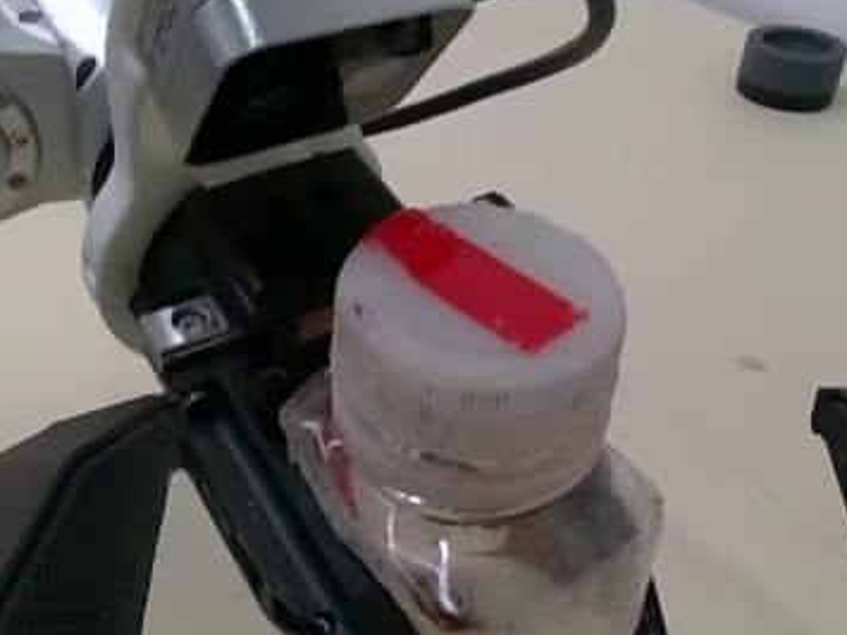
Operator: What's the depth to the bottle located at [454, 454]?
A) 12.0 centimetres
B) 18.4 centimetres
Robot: A
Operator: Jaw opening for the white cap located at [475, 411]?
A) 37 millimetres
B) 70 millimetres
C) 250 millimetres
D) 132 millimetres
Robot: A
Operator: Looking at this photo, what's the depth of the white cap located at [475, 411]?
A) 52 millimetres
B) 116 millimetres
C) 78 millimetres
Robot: B
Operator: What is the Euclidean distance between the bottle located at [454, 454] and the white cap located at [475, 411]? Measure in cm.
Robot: 0.8 centimetres.
